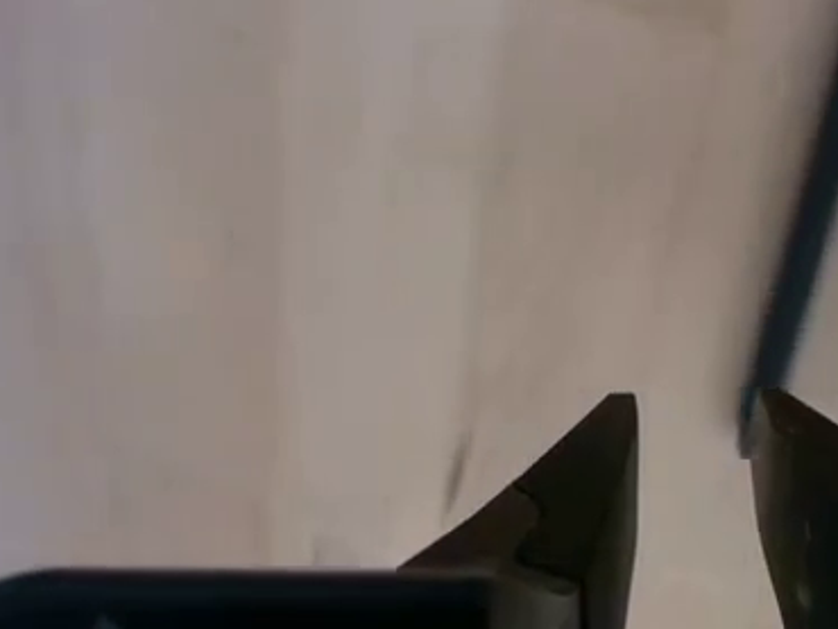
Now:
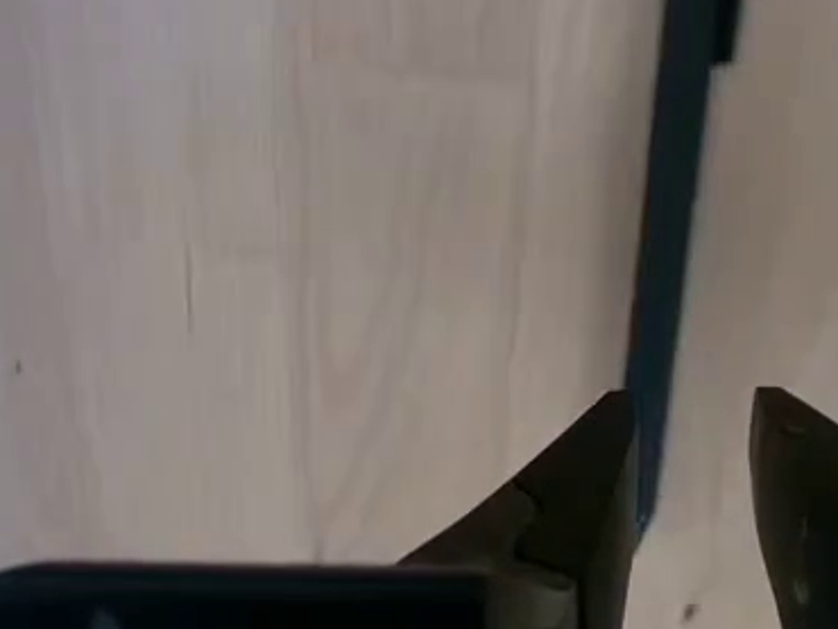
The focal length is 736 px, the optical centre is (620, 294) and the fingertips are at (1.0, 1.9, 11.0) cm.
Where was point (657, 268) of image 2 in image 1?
[805, 228]
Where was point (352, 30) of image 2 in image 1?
out of view
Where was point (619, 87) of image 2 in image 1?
[805, 47]
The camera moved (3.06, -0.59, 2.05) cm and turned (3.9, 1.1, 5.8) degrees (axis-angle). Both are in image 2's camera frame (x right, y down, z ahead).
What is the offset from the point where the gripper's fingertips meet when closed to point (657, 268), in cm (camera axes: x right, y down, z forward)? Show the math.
In image 1: (805, 228)
Lens distortion: small
With the camera's turn undone = (805, 228) rotated by (-3.9, -1.1, -5.8) degrees = (784, 261)
Parallax in x = 784 − 657 = 127 px
Pixels from centre = 784 − 620 = 164 px
Depth = (focal length × move right − pixels from centre × move ahead) ÷ parallax = (736 × 3.06 − 164 × 2.05) ÷ 127 = (2252.16 − 336.2) ÷ 127 = 1915.96 ÷ 127 = 15.1 cm
Right of the camera = (x − centre x) × depth ÷ focal length = (657 − 620) × 15.1 ÷ 736 = 0.8 cm
Down from the camera = (y − centre y) × depth ÷ focal length = (268 − 294) × 15.1 ÷ 736 = -0.5 cm
From the fingertips = (right, down, depth) − fingertips = (0.8, -0.5, 15.1) − (1.0, 1.9, 11.0) = (-0.2, -2.4, 4.1) cm
Would the fingertips close on that exact spot? no
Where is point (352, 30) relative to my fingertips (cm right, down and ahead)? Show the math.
In image 1: out of view, so can't triangulate
Depth ≈ 13.6 cm
Right of the camera = (x − centre x) × depth ÷ focal length = (352 − 620) × 13.6 ÷ 736 = -5.0 cm
Down from the camera = (y − centre y) × depth ÷ focal length = (30 − 294) × 13.6 ÷ 736 = -4.9 cm
From the fingertips = (right, down, depth) − fingertips = (-5.0, -4.9, 13.6) − (1.0, 1.9, 11.0) = (-6.0, -6.8, 2.6) cm
Would the fingertips close on that exact spot? no
